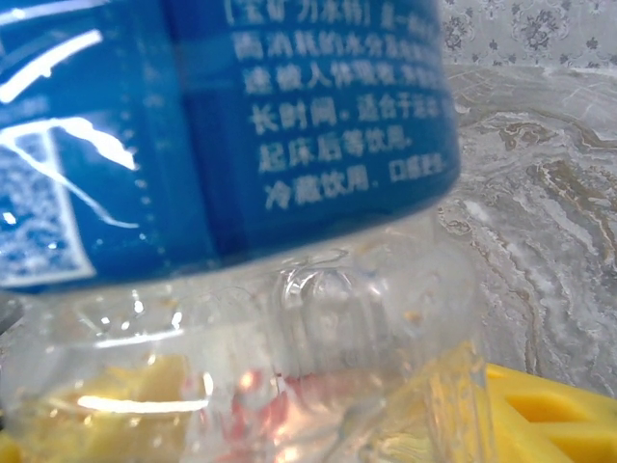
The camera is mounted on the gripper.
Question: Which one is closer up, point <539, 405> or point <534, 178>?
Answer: point <539, 405>

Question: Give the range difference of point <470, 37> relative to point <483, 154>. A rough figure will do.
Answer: 12 centimetres

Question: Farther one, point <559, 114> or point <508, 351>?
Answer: point <559, 114>

